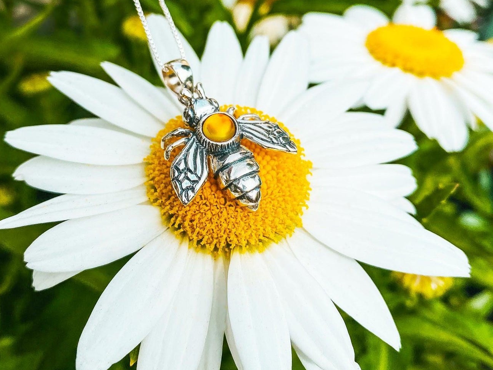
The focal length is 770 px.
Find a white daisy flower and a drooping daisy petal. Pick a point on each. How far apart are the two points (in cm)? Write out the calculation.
White daisy flower: at (226, 237), depth ≈ 13.1 cm
Drooping daisy petal: at (174, 347), depth ≈ 12.2 cm
Offset in the image plane ≈ 1.8 cm
Depth offset = 13.1 - 12.2 = 0.9 cm
Total distance = √(offset in the image plane² + depth offset²) = √(1.8² + 0.9²) = 2.0 cm
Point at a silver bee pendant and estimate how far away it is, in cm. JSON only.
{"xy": [216, 142], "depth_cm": 13.5}
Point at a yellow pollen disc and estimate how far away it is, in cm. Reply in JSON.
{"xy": [222, 209], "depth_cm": 13.3}
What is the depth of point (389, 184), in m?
0.144
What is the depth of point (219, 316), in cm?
12.8
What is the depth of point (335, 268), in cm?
13.2
